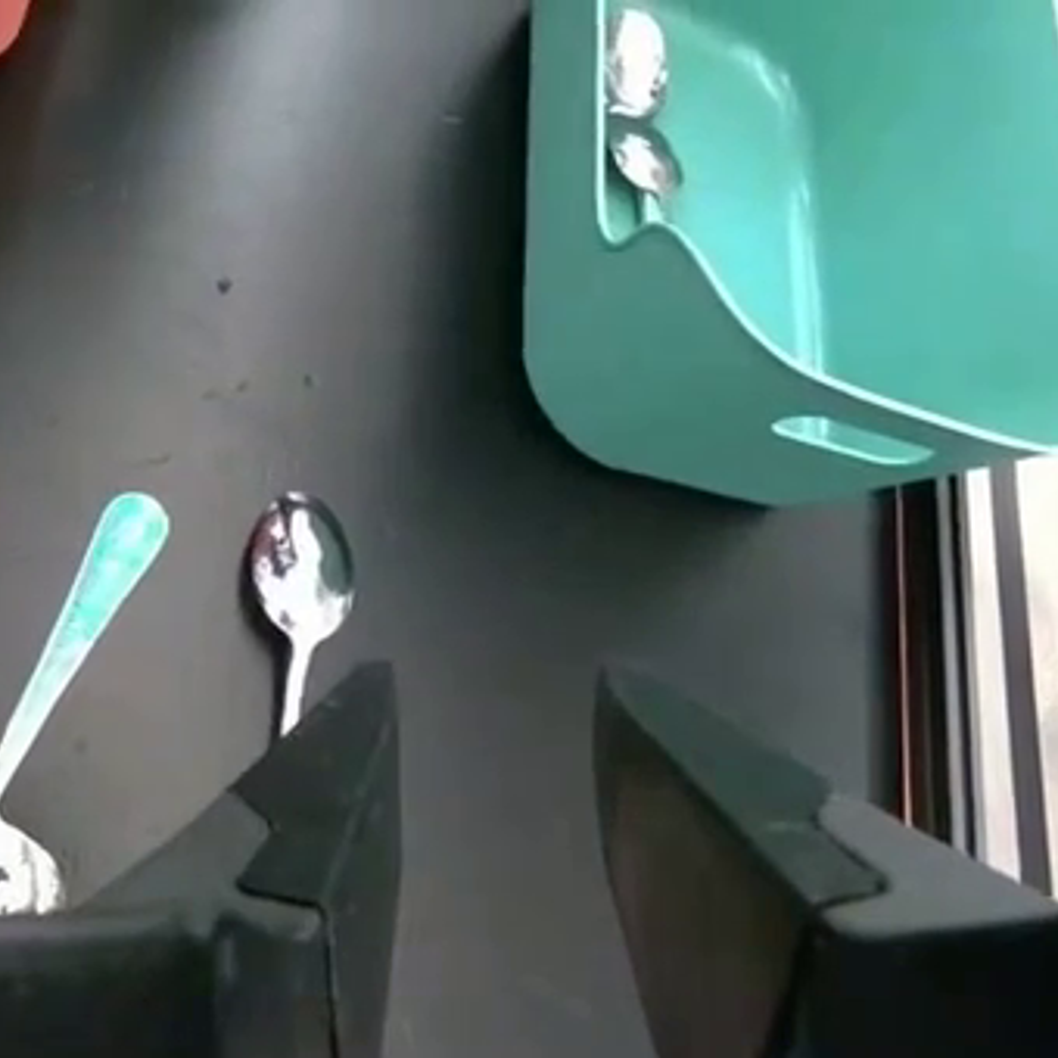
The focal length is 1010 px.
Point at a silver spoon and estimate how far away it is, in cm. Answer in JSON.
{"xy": [294, 577], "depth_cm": 33.1}
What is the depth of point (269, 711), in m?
0.319
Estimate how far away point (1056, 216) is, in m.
0.374
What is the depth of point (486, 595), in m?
0.362
